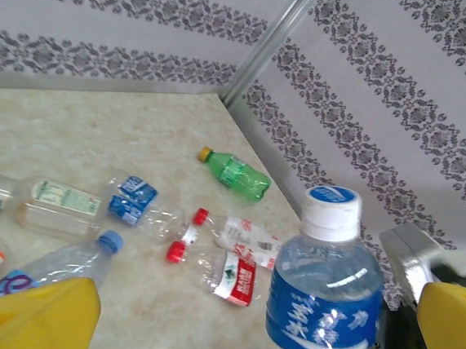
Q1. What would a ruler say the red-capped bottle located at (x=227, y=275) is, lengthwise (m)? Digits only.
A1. 0.155

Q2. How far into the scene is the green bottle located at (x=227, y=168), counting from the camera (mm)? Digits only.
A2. 650

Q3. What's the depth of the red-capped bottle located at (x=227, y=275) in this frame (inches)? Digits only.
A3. 20.2

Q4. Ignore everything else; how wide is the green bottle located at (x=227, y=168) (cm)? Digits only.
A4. 6.3

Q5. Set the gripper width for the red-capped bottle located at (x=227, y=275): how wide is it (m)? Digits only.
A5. 0.067

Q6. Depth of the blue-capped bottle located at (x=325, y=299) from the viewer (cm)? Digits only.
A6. 16.1

